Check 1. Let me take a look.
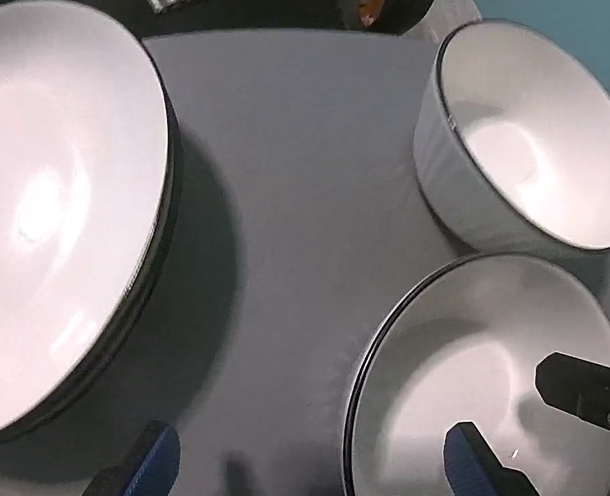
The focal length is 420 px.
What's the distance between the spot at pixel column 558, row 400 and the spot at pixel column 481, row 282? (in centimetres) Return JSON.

{"estimate_cm": 4.9}

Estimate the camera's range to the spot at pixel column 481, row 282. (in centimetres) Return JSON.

{"estimate_cm": 13.6}

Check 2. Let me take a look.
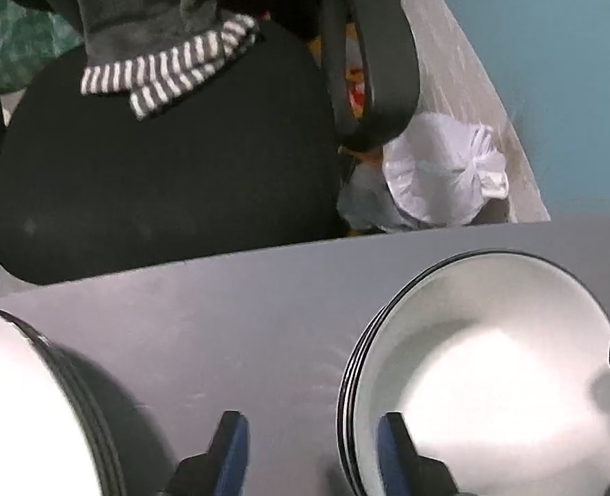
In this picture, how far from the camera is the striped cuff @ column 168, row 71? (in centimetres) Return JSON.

{"estimate_cm": 50.8}

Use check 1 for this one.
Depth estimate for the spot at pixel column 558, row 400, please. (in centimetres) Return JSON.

{"estimate_cm": 11.5}

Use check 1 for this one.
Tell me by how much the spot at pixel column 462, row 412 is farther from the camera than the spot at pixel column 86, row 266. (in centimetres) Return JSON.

{"estimate_cm": 2.2}

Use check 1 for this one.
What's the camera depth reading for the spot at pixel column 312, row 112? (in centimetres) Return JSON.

{"estimate_cm": 19.5}

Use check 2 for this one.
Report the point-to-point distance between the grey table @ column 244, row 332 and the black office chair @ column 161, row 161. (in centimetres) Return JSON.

{"estimate_cm": 34.7}

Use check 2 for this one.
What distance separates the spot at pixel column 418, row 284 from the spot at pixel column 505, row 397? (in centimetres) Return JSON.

{"estimate_cm": 7.7}

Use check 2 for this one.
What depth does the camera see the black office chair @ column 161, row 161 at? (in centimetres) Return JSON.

{"estimate_cm": 47.7}

